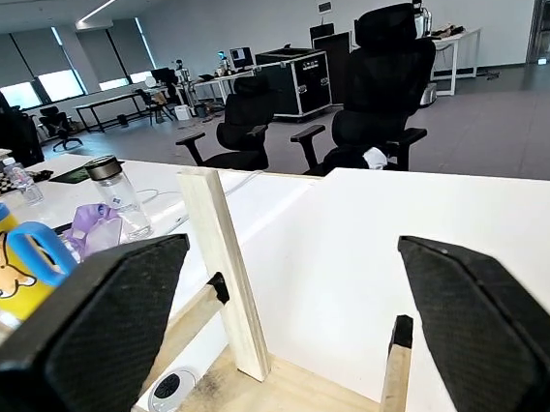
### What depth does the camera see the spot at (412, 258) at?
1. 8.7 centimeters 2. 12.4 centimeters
1

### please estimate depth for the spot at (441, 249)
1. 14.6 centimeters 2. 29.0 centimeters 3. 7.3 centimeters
3

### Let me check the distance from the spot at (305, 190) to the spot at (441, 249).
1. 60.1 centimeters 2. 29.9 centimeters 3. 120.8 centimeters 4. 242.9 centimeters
1

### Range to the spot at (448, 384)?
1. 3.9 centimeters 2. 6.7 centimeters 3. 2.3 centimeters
2

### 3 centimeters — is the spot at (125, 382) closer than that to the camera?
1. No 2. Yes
1

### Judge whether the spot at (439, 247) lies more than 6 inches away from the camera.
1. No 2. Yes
1

